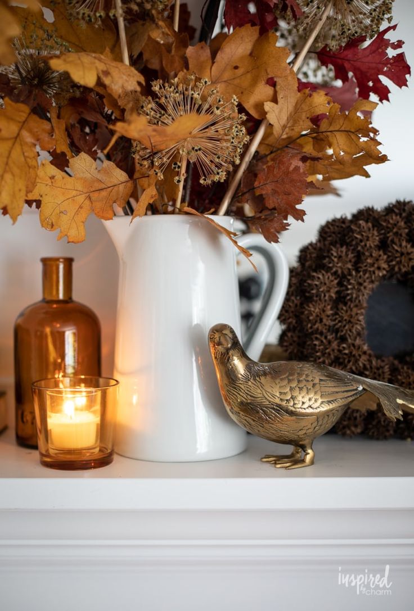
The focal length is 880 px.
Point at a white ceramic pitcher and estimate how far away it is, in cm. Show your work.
Position in the image: (178, 331)
Edge pixels: (169, 460), (190, 216)
Apparent span = √((190 − 169)² + (460 − 216)²) = 245 px
Real span ≈ 22.0 cm
Distance = focal length × real span / apparent span = 880 × 22.0 / 245 = 79.0 cm
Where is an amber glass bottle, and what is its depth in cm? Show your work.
Position in the image: (53, 343)
Edge pixels: (25, 445), (71, 258)
Apparent span = √((71 − 25)² + (445 − 258)²) = 193 px
Real span ≈ 18.8 cm
Distance = focal length × real span / apparent span = 880 × 18.8 / 193 = 85.7 cm
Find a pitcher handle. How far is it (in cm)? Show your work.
Position in the image: (269, 294)
Edge pixels: (257, 359), (269, 243)
Apparent span = √((269 − 257)² + (359 − 243)²) = 117 px
Real span ≈ 11.1 cm
Distance = focal length × real span / apparent span = 880 × 11.1 / 117 = 83.5 cm
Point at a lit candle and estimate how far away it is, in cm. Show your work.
Position in the image: (74, 424)
Edge pixels: (63, 449), (86, 394)
Apparent span = √((86 − 63)² + (449 − 394)²) = 60 px
Real span ≈ 5.2 cm
Distance = focal length × real span / apparent span = 880 × 5.2 / 60 = 76.3 cm
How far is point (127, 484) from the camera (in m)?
0.74
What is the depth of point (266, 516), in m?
0.76
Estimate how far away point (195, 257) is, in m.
0.79
